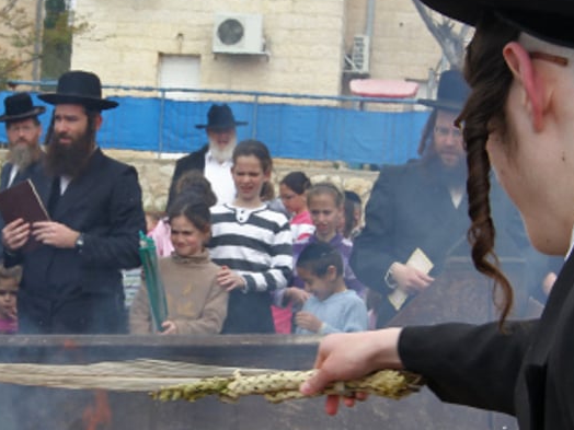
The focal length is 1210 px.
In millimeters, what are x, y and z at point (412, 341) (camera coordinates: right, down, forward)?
(223, 227, 2176)

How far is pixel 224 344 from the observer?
448 centimetres

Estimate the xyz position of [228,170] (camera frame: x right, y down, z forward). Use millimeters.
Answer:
(-437, -332, 9024)

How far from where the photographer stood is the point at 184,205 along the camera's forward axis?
6455 millimetres

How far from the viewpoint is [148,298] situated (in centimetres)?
620

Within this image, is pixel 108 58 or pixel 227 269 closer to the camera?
pixel 227 269

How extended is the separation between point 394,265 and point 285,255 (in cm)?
124

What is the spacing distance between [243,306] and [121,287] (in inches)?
27.8

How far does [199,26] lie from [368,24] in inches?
174

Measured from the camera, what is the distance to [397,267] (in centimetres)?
567

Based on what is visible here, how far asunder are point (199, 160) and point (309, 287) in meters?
2.14

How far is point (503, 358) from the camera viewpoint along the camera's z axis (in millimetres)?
2032

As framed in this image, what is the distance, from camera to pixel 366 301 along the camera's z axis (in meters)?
7.13

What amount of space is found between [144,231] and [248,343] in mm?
2020

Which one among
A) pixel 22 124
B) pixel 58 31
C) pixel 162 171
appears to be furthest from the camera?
pixel 58 31

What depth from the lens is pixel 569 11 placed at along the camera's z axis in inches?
56.5

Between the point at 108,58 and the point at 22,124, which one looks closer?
the point at 22,124

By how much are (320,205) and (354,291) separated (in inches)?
34.5

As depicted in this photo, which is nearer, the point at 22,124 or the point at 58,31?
the point at 22,124

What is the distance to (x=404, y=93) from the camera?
2436cm

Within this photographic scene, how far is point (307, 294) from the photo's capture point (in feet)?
22.4

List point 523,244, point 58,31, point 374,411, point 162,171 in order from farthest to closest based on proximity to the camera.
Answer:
point 58,31 > point 162,171 > point 523,244 > point 374,411

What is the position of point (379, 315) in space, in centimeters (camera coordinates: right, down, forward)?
(52, 57, 687)
